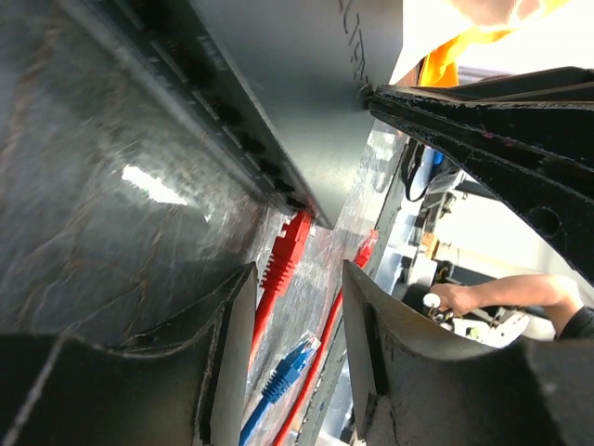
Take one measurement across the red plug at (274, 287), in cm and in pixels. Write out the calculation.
Physical size ≈ 1.1 cm
Edge pixels: (262, 281), (285, 292)
Apparent size = √((285 − 262)² + (292 − 281)²) = 25 px
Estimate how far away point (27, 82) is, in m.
0.058
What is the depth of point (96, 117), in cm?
7.1
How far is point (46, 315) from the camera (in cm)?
7.3
